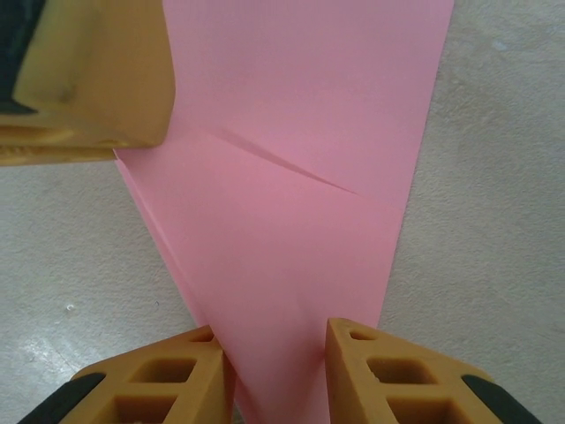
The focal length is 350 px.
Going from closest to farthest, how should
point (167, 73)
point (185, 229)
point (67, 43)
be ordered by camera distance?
point (67, 43) → point (167, 73) → point (185, 229)

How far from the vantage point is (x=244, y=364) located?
0.300 ft

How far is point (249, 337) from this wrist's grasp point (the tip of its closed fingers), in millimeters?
9

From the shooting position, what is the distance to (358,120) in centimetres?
11.1

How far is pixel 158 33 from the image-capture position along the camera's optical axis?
0.06m

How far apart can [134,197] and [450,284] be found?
0.10m

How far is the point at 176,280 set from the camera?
0.347 feet

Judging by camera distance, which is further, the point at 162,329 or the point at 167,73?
the point at 162,329

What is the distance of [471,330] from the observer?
0.346 ft

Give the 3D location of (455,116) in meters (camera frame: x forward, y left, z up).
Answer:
(0.114, -0.058, 0.031)

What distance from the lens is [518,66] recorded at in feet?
0.38

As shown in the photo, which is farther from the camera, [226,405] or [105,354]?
[105,354]

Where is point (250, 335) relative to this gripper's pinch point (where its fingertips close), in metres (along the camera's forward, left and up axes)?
(0.001, 0.009, 0.000)

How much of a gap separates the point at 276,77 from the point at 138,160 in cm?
5.1

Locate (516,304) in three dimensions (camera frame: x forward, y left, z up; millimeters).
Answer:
(107, -73, -29)

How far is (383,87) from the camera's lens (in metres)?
0.11

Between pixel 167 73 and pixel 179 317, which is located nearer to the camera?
pixel 167 73

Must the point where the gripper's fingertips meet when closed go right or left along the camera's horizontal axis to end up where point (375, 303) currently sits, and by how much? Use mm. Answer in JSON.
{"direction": "right", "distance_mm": 28}

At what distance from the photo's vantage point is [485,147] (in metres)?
0.11

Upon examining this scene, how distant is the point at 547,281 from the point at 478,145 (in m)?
0.05

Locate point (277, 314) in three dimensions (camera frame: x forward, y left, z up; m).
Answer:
(0.099, 0.001, -0.030)

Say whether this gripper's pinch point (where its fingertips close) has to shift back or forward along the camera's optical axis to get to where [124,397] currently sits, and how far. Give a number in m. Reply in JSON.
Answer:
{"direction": "back", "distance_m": 0.035}

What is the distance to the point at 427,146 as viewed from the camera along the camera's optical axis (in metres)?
0.11

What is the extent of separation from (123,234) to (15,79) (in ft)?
0.27

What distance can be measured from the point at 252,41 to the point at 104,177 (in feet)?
0.21

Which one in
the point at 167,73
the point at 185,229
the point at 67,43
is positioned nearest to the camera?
the point at 67,43
